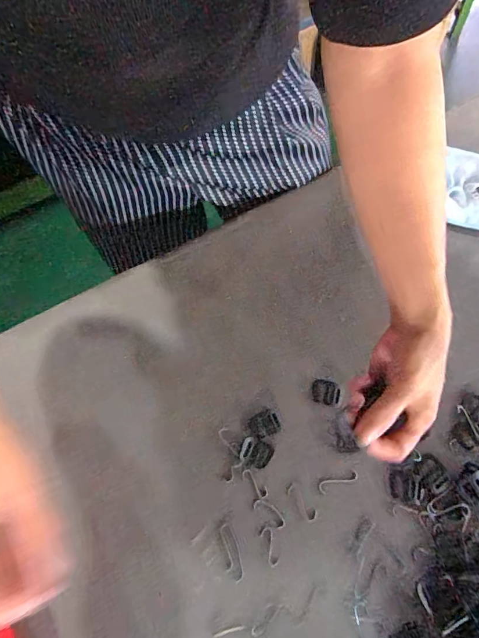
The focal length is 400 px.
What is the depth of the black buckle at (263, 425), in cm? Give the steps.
Opposite edges: (249, 432), (278, 417)
Physical size ≈ 3.3 cm
Size in the image = √((278 - 249)² + (432 - 417)²) = 33 px
Depth = focal length · physical size / size in the image = 400 · 3.3 / 33 = 40.0 cm
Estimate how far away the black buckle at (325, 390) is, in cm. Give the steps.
Opposite edges: (310, 392), (341, 392)
Physical size ≈ 3.2 cm
Size in the image = 341 - 310 = 31 px
Depth = focal length · physical size / size in the image = 400 · 3.2 / 31 = 41.3 cm
